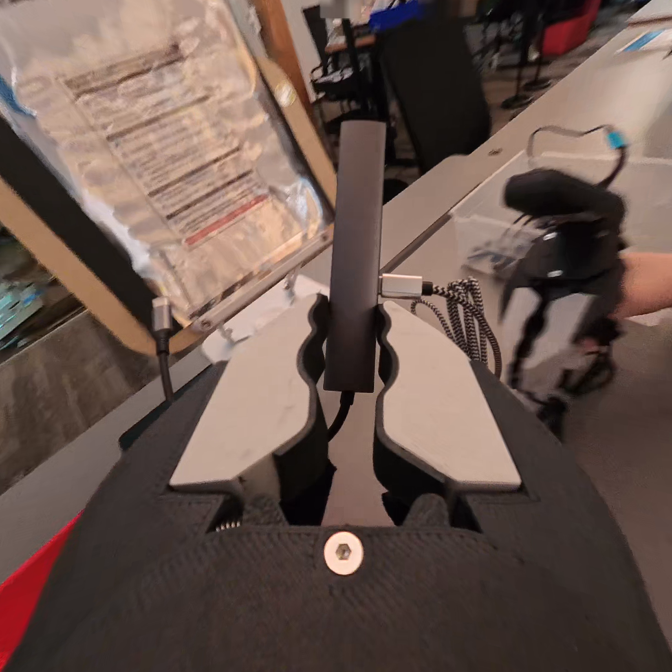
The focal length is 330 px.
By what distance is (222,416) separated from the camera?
8.0 centimetres

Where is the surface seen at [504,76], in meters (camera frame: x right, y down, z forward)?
(1.822, -2.789, 3.331)

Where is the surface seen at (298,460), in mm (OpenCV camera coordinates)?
(-8, 26, 71)

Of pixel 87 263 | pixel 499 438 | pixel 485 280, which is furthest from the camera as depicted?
pixel 485 280

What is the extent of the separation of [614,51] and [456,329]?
1.631 meters

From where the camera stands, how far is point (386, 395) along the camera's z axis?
0.082 meters

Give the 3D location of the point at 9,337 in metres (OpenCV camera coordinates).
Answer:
(-2.185, 0.003, 2.347)

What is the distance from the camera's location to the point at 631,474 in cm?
29.0

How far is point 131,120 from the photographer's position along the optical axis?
33.5cm

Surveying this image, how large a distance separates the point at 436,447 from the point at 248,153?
0.429 meters

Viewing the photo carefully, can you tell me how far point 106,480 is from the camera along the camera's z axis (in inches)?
2.68

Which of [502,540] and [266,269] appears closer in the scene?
[502,540]

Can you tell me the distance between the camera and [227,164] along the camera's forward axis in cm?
38.9

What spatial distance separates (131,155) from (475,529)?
0.426 metres

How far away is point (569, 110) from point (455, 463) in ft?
4.091

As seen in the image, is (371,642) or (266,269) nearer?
(371,642)

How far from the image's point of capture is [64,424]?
1677 millimetres

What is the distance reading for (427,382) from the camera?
85 mm

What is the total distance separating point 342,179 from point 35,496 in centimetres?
60.0

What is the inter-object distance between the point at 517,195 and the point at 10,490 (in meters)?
0.720

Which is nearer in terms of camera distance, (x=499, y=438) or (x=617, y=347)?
(x=499, y=438)

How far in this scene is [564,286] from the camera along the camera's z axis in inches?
10.86

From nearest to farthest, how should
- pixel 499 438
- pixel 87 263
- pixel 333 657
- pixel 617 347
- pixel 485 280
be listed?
pixel 333 657
pixel 499 438
pixel 87 263
pixel 617 347
pixel 485 280
